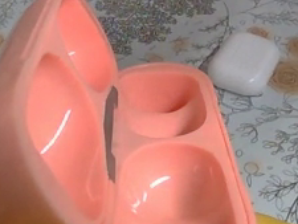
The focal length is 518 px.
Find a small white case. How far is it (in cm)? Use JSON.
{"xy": [247, 63], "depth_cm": 38.0}
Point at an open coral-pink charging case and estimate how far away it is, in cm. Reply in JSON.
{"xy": [160, 196], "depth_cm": 7.8}
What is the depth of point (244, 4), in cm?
47.6
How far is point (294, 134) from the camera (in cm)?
34.9
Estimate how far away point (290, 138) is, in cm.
34.6
